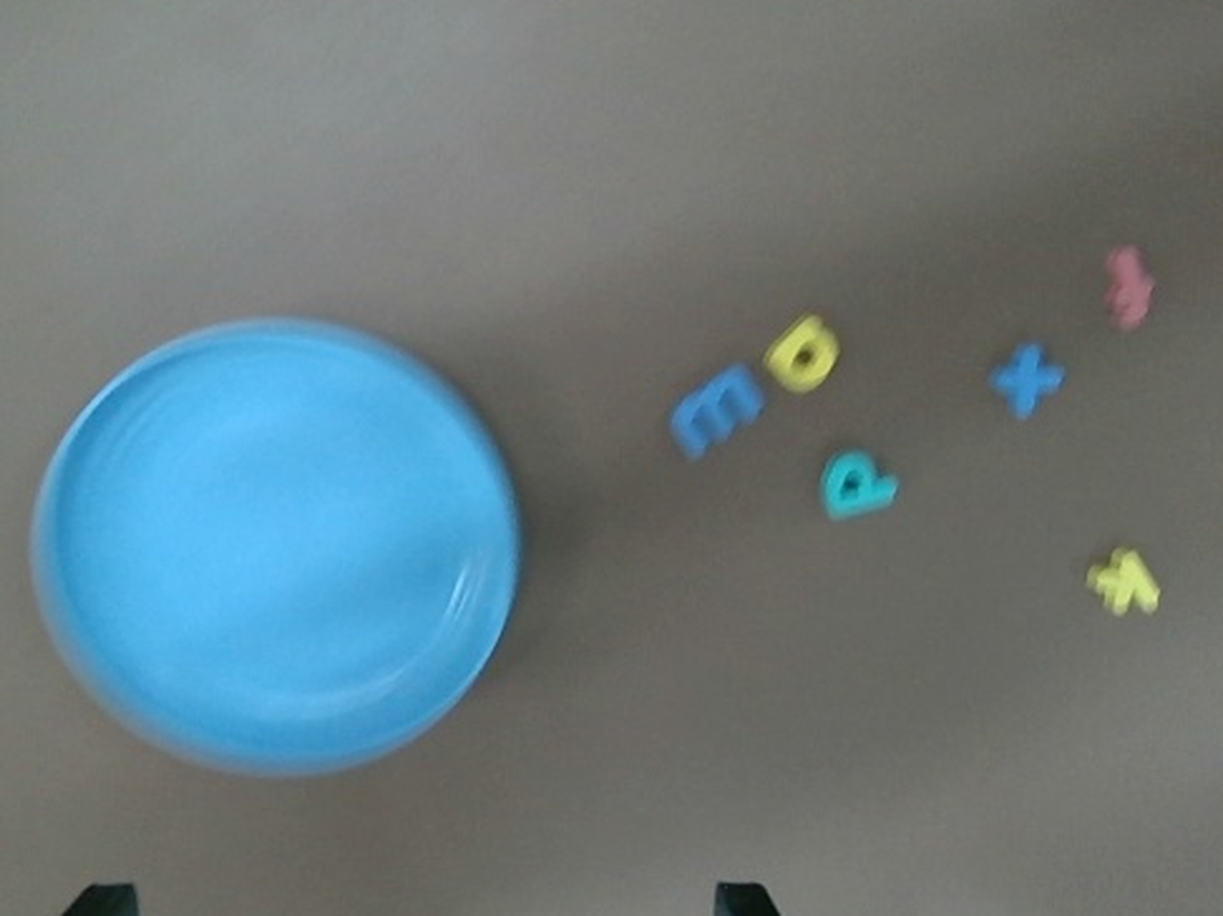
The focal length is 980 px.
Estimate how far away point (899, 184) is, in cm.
40.5
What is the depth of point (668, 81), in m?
0.385
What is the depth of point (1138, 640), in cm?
48.4
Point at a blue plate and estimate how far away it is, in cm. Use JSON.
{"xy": [273, 537], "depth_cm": 42.6}
